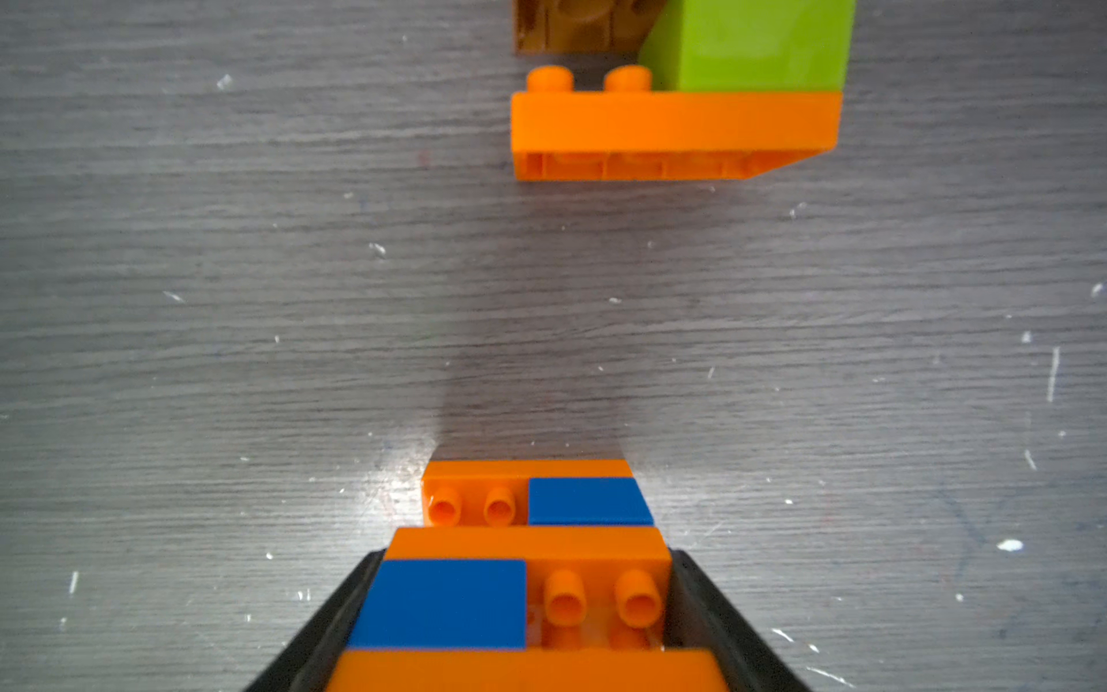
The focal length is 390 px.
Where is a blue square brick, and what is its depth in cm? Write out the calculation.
Position in the image: (436, 604)
Edge pixels: (363, 604), (526, 605)
Apparent size = √((526 - 363)² + (605 - 604)²) = 163 px
True size ≈ 3.2 cm
Depth = focal length × true size / apparent size = 390 × 3.2 / 163 = 7.7 cm
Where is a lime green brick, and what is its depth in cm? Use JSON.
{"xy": [716, 44], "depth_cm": 7.1}
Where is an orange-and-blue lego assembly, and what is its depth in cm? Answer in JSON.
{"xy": [539, 592], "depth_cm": 8.5}
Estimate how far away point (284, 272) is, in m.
0.110
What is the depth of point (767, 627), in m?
0.136
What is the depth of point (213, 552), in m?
0.130
